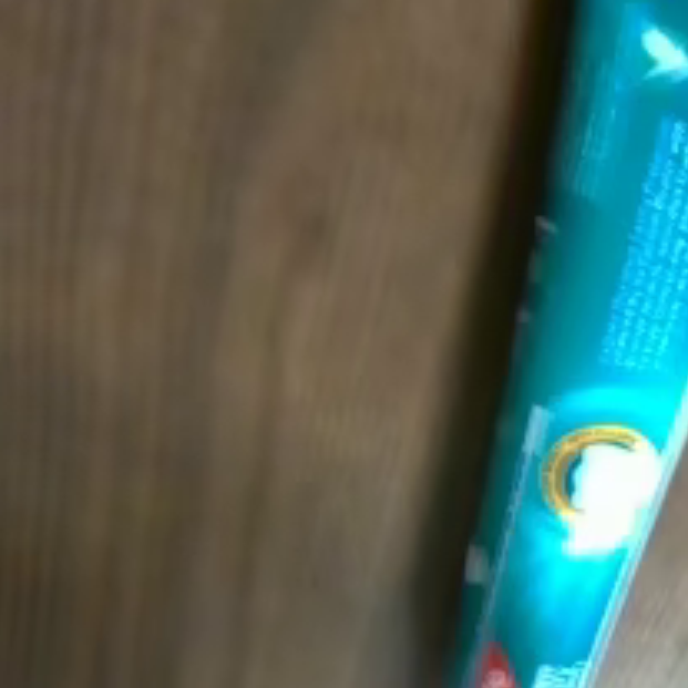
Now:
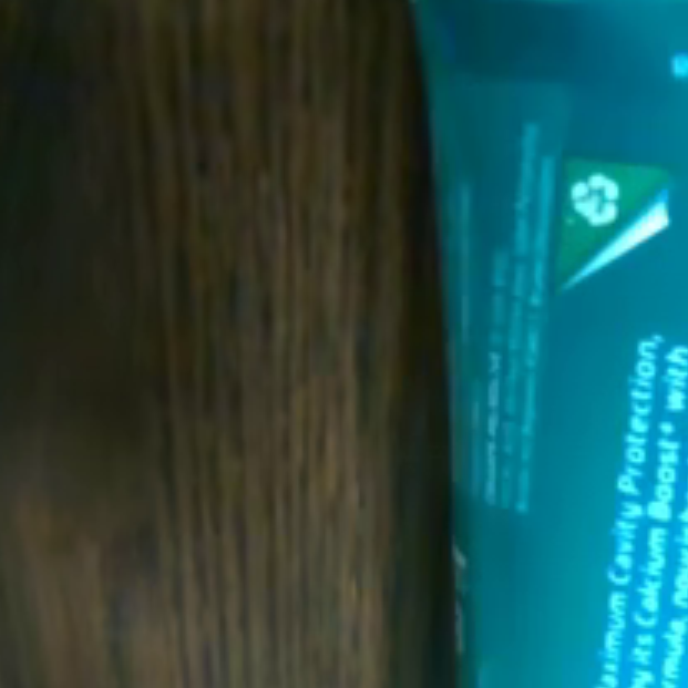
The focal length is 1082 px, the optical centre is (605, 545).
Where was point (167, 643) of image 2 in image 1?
[318, 291]
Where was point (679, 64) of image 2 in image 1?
out of view
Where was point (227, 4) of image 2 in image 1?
out of view
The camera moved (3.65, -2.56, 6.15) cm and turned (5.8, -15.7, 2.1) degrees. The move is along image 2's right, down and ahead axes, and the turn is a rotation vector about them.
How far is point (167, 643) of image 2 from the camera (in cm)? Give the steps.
In image 1: (318, 291)
Lens distortion: small
Without the rotation = (318, 291) rotated by (-5.8, 15.7, -2.1) degrees = (617, 416)
Shift in x = 617 − 167 = 450 px
Pixels from centre = 617 − 605 = 12 px
Depth = (focal length × move right − pixels from centre × move ahead) ÷ shift = (1082 × 3.65 − 12 × 6.15) ÷ 450 = (3949.3 − 73.8) ÷ 450 = 3875.5 ÷ 450 = 8.6 cm
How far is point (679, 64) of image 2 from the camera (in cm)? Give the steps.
In image 1: out of view, so can't triangulate
Depth ≈ 5.3 cm
